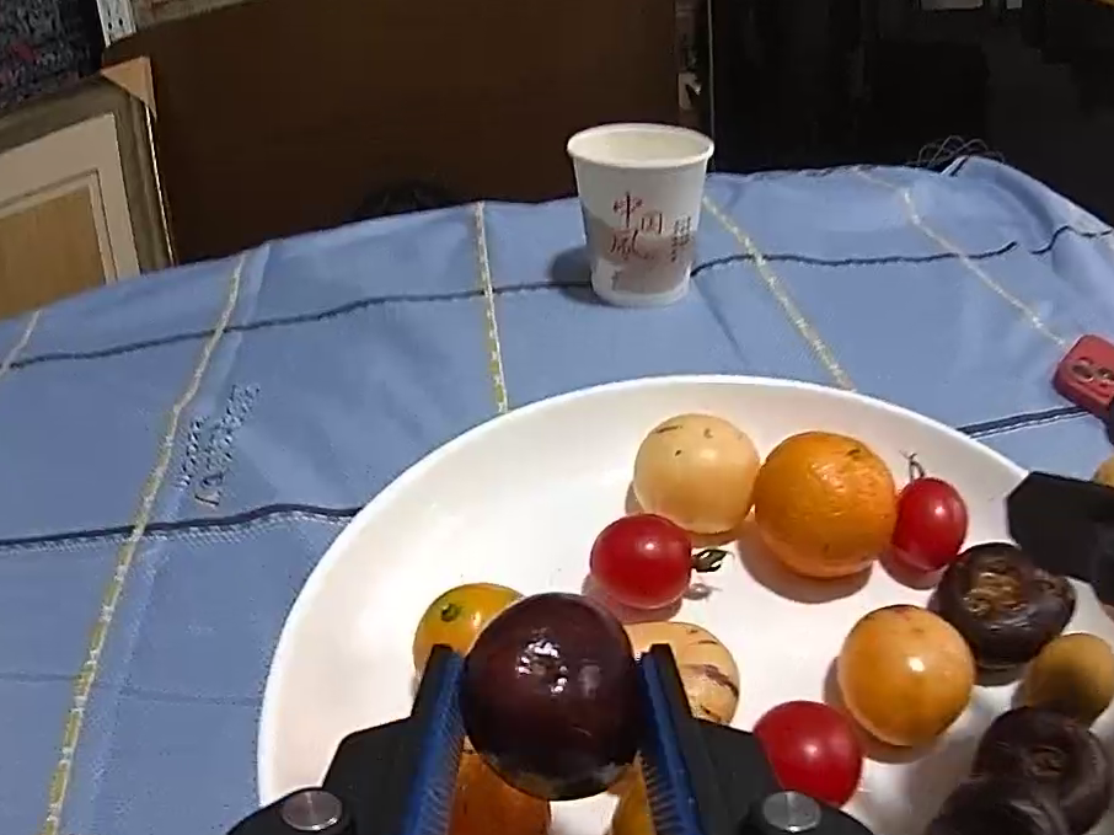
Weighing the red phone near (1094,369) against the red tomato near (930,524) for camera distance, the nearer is the red tomato.
